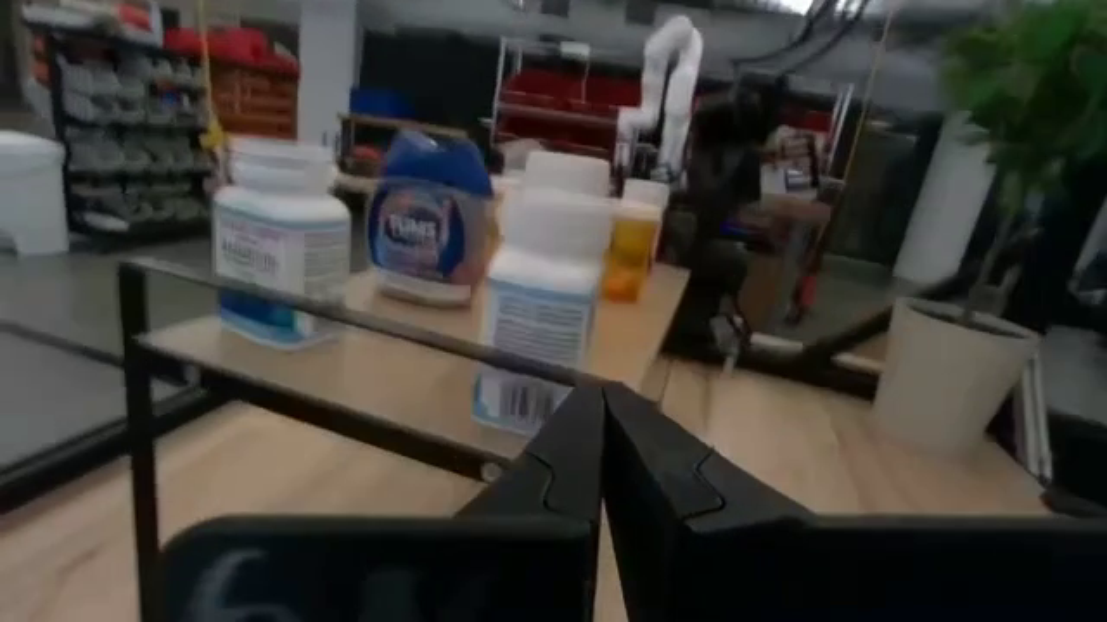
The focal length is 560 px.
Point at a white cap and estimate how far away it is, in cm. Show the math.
Pixel: (575, 173)
Edge pixels: (527, 168), (607, 178)
Span in pixels = sqrt((607 - 527)^2 + (178 - 168)^2) = 81 px
Actual span ≈ 4.0 cm
Distance = focal length * actual span / span in pixels = 560 * 4.0 / 81 = 27.7 cm
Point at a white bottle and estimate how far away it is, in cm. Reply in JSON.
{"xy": [279, 218], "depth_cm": 21.6}
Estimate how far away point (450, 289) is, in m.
0.312
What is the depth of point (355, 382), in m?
0.216
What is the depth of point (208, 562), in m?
0.034
